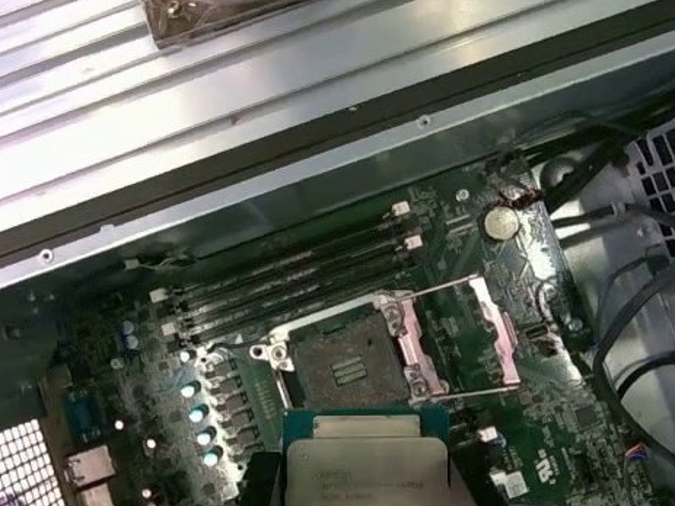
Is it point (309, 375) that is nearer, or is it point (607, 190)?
point (309, 375)

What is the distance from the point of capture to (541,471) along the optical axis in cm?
33.4

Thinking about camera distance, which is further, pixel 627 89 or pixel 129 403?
pixel 129 403

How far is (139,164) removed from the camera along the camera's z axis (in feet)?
1.229

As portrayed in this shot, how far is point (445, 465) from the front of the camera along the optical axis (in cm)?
15.3

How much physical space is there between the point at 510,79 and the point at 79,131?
0.955 ft

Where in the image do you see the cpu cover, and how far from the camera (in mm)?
(451, 336), 341 mm

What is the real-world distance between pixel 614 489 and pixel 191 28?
0.381 metres

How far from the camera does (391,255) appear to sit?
34.2cm

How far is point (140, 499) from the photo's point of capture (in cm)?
33.1

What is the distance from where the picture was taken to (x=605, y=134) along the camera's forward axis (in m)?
0.361

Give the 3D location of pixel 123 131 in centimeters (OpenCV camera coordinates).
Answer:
(-14.1, -7.9, 37.7)

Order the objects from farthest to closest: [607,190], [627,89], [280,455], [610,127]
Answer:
[607,190] → [610,127] → [627,89] → [280,455]

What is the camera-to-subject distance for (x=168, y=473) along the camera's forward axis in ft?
1.100

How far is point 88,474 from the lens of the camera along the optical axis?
0.307m

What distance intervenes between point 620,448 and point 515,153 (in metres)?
0.183

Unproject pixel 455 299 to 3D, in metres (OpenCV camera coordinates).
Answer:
(0.070, 0.028, 0.342)
